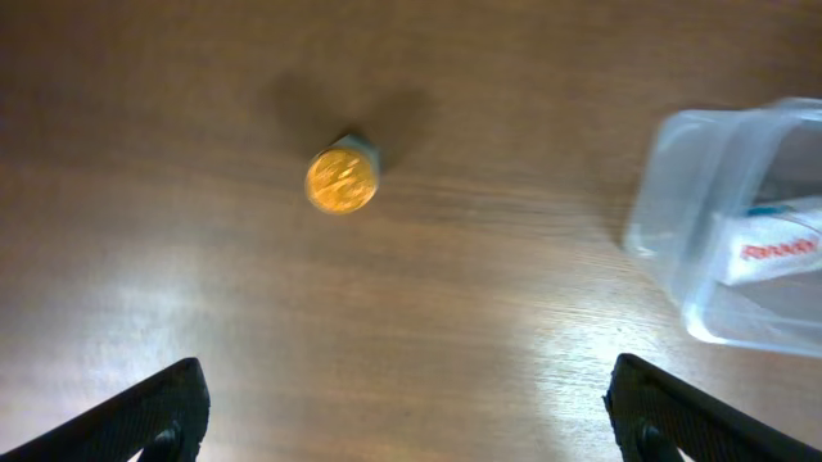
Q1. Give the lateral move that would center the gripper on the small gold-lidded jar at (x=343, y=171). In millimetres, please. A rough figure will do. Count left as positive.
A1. +40

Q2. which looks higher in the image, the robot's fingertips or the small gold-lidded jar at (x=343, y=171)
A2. the small gold-lidded jar at (x=343, y=171)

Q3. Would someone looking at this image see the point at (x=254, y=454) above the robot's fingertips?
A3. no

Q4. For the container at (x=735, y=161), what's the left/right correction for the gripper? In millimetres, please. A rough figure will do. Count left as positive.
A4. -161

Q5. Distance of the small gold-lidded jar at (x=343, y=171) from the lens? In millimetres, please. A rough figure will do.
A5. 243

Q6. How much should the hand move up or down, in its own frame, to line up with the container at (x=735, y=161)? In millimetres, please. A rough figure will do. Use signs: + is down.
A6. -13

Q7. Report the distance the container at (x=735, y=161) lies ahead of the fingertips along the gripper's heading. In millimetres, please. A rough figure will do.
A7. 130

